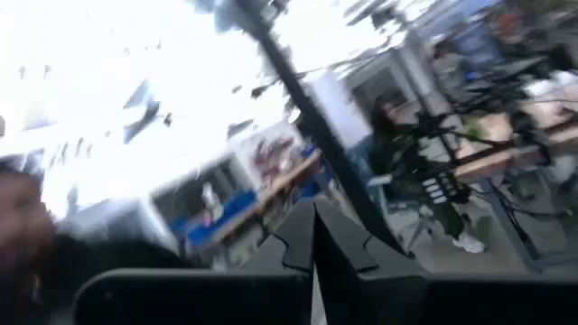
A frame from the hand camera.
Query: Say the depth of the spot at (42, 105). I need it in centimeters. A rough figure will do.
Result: 304 centimeters
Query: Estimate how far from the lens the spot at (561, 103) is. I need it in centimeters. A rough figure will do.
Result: 157 centimeters
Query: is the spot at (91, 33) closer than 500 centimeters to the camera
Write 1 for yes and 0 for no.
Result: 1
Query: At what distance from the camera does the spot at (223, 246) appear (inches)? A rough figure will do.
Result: 153 inches
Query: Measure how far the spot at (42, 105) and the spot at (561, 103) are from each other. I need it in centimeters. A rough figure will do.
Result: 430 centimeters
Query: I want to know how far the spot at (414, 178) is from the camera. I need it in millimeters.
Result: 1845 millimeters
